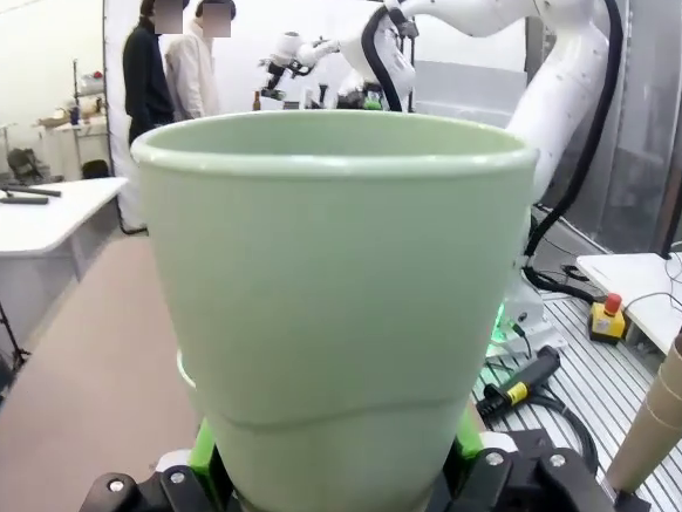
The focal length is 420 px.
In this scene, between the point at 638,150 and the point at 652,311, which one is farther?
the point at 638,150

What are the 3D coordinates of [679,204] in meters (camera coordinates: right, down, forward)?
(0.945, -0.152, 0.919)

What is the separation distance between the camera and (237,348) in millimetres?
65

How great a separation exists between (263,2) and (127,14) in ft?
2.790

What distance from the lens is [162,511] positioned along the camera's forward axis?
0.267 feet

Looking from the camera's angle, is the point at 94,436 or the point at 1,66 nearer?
the point at 94,436

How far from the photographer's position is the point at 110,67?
215.3cm

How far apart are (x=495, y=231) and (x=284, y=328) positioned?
0.115 feet

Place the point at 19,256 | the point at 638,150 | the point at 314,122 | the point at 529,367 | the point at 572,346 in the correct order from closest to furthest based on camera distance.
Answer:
the point at 314,122 → the point at 529,367 → the point at 572,346 → the point at 19,256 → the point at 638,150

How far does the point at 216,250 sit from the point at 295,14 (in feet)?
8.242

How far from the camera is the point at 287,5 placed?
6.957 ft

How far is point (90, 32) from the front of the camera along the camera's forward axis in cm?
296.3

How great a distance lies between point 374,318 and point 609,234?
290.8cm

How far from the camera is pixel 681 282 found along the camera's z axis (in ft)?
2.788

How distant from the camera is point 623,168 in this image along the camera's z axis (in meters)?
2.190

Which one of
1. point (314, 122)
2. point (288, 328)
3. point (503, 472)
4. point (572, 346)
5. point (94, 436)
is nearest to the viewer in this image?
point (288, 328)

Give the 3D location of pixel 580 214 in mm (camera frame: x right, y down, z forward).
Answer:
(1712, -303, 2710)

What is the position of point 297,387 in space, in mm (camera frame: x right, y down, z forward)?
(-7, 22, 67)

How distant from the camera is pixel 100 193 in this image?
48.23 inches

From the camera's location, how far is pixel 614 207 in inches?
91.39

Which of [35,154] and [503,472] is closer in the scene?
[503,472]

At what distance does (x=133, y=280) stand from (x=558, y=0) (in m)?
0.842
